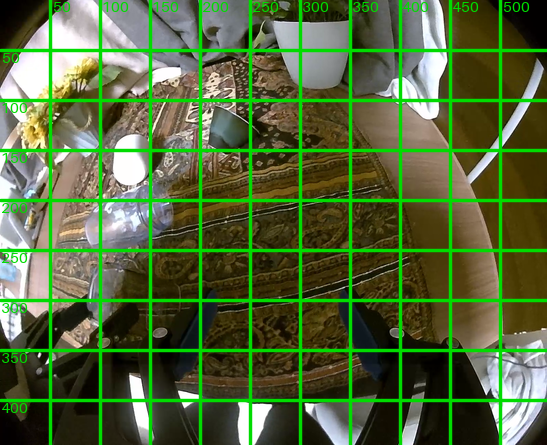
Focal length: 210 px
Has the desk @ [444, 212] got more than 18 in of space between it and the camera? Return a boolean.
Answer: false
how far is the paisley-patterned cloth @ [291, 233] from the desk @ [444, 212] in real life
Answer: 8.4 in
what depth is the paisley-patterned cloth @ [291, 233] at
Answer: 8.9 in
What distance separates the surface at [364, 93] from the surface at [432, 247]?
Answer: 12.8 in
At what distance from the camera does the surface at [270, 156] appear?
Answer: 10.9 in
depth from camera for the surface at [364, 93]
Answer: 13.1 in
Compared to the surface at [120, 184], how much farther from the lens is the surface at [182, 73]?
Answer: 4.7 in
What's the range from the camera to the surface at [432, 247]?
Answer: 7.8 in
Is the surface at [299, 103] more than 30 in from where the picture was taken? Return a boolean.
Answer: false
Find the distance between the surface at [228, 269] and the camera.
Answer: 8.5 in
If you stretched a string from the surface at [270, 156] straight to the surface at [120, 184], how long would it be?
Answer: 11.0 in
